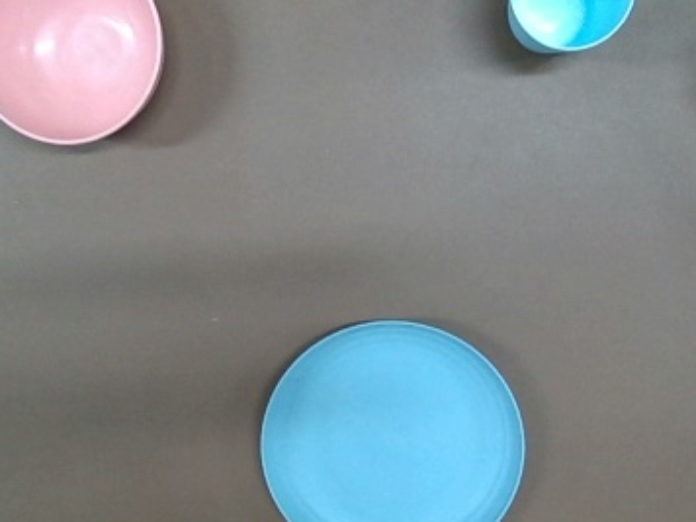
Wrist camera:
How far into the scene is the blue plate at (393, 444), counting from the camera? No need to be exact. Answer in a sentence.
From the lens, the blue plate at (393, 444) is about 23 inches away.
